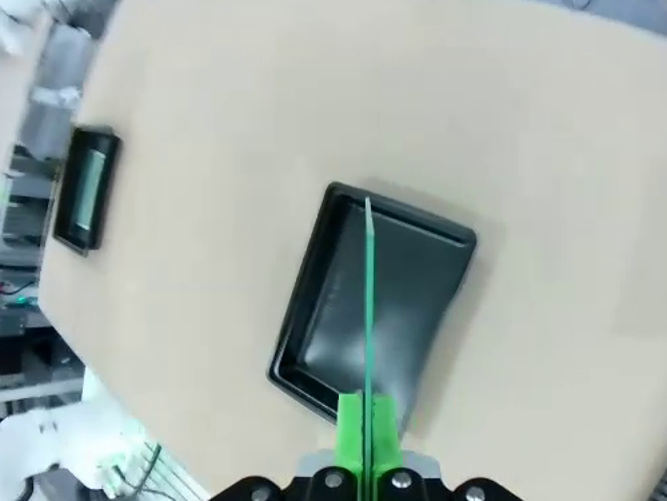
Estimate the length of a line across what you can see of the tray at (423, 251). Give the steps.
Real span ≈ 18.8 cm
Edges: (328, 419), (405, 205)
Apparent span = √((405 − 328)² + (419 − 205)²) = 227 px
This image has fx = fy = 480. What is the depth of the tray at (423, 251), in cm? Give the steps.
Distance from the camera = focal length × real span ÷ apparent span = 480 × 18.8 ÷ 227 = 39.8 cm
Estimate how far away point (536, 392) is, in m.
0.339
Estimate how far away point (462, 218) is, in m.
0.370
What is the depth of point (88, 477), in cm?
77.8
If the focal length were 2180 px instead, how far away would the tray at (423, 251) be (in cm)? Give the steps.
Distance from the camera = focal length × real span ÷ apparent span = 2180 × 18.8 ÷ 227 = 180.5 cm
